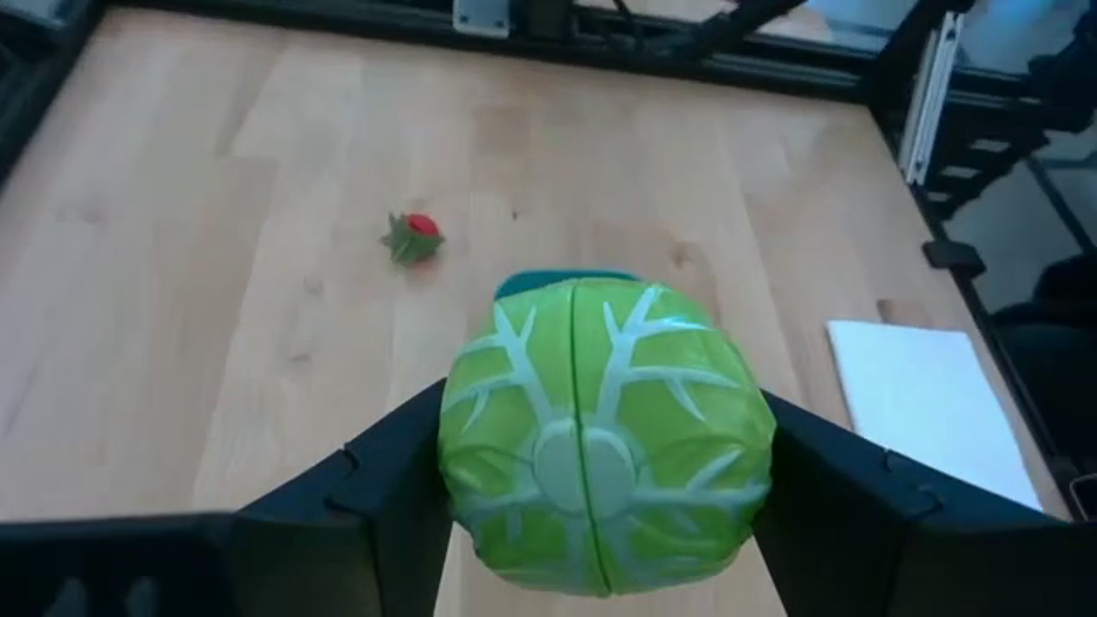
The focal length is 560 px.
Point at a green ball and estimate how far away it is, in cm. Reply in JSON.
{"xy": [599, 436], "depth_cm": 7.5}
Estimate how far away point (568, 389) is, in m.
0.078
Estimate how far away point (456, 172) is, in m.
0.436
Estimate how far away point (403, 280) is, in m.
0.377
